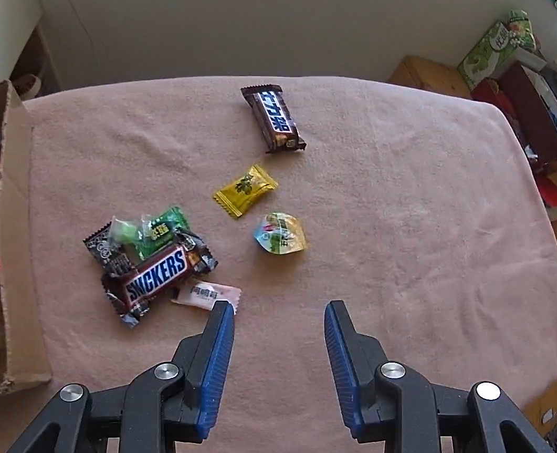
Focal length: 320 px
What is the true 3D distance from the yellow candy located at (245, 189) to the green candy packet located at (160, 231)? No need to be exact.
8 centimeters.

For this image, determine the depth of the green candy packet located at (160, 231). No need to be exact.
24 centimeters.

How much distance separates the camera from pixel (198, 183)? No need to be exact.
26 centimeters.

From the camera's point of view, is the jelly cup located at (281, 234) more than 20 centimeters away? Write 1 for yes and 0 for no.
1

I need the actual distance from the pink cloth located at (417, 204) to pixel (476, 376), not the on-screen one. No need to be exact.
19 centimeters.

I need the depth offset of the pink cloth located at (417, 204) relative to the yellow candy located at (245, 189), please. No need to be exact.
4 centimeters.

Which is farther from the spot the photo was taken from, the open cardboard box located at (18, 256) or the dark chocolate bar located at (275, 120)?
The dark chocolate bar.

